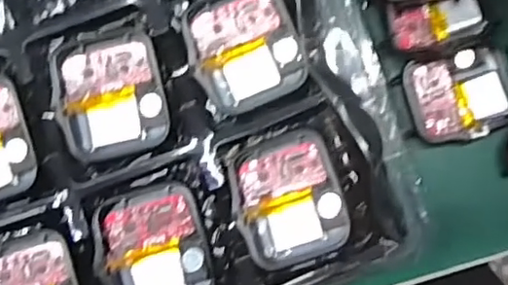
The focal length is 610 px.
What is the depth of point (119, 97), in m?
0.209
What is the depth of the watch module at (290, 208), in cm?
20.7
